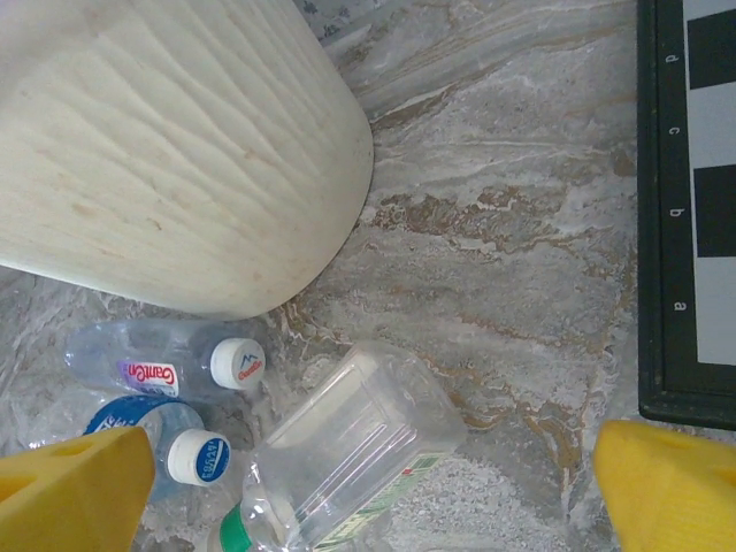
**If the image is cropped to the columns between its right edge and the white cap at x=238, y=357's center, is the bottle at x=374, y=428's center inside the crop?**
yes

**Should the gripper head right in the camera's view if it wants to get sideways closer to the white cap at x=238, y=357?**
no

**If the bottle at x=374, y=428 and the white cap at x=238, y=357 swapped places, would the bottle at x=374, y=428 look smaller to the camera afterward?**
yes

